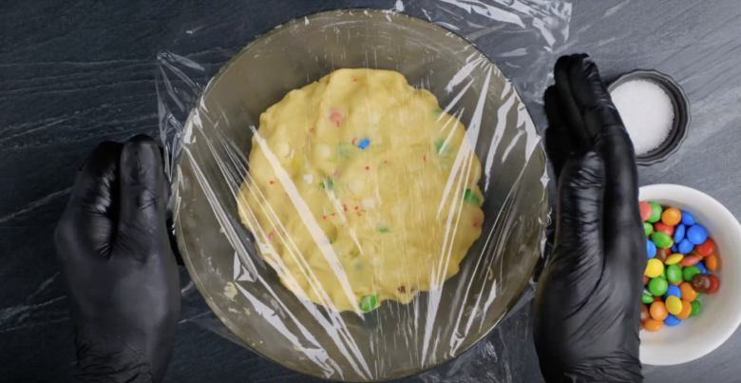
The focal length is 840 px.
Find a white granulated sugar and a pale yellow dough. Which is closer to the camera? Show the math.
White granulated sugar: pixel (644, 113), depth ≈ 62.6 cm
Pale yellow dough: pixel (361, 190), depth ≈ 54.3 cm
Comparison: 54.3 < 62.6
Closer to the camera: pale yellow dough
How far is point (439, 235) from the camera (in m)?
0.553
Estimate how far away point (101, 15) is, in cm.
62.0
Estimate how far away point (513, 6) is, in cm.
57.7
